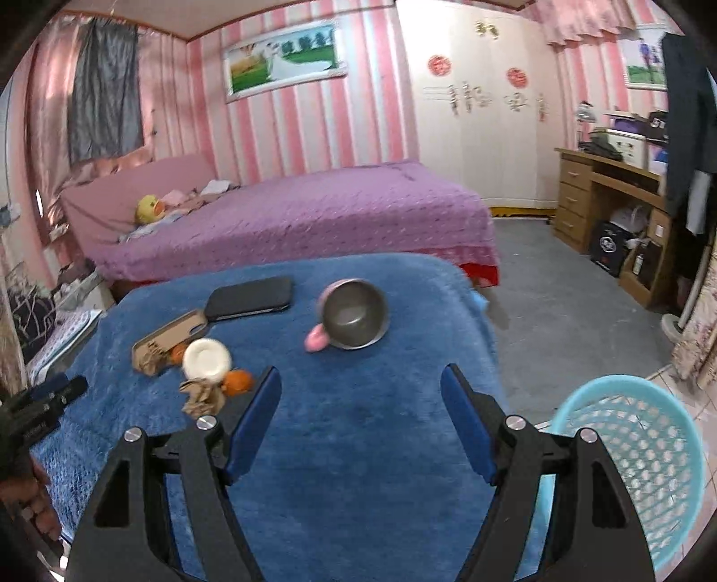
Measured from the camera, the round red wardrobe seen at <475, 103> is 69.8 inches away.
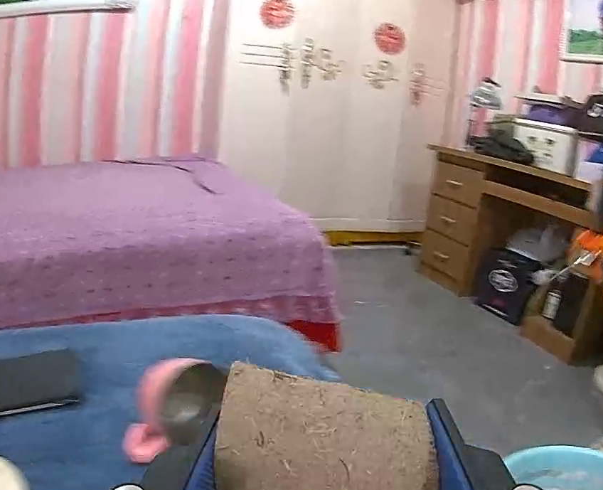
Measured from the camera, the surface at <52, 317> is 36.7 inches away.
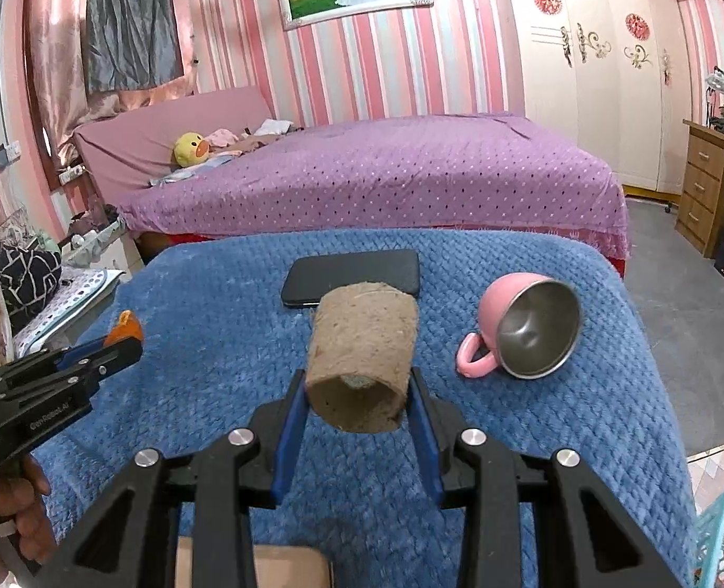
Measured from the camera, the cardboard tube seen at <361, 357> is 4.2 inches away.
